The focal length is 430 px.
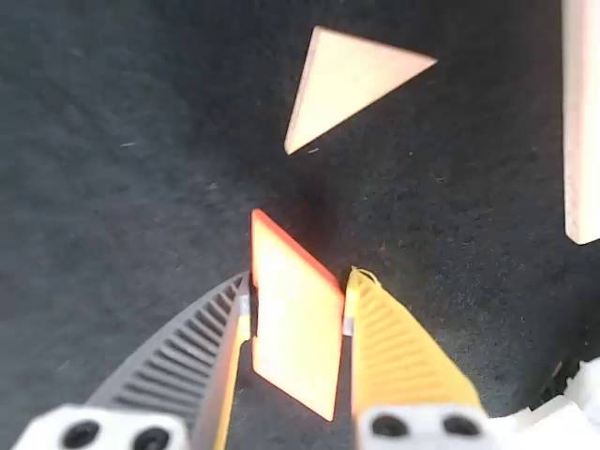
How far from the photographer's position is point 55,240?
5.36 inches

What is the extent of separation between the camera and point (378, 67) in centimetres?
11.8

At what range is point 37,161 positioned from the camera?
12.0 centimetres

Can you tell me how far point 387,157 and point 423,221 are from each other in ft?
0.108

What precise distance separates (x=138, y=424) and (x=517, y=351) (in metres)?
0.204

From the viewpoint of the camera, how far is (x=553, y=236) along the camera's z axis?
17.4 cm

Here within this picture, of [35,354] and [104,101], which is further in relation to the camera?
[35,354]

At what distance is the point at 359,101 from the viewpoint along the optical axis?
124 mm

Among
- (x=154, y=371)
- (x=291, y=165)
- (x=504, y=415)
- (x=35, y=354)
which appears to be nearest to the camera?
(x=154, y=371)

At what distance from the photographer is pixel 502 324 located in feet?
0.660

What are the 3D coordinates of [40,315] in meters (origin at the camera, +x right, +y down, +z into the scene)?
(-0.088, 0.034, 0.152)

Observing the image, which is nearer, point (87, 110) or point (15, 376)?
point (87, 110)

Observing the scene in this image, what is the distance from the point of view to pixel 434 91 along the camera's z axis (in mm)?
129

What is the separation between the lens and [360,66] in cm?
11.6

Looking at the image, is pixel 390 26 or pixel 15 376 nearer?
pixel 390 26

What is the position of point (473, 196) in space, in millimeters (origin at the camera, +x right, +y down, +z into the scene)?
(67, -8, 156)

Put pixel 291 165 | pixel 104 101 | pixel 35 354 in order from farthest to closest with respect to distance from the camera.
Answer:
1. pixel 35 354
2. pixel 291 165
3. pixel 104 101

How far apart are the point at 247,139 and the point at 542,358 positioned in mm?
198

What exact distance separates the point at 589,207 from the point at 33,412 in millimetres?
240

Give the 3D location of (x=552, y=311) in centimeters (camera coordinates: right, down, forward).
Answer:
(12.4, 4.4, 20.2)

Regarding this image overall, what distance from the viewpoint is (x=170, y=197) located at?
0.134 metres

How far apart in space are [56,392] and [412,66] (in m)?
0.182
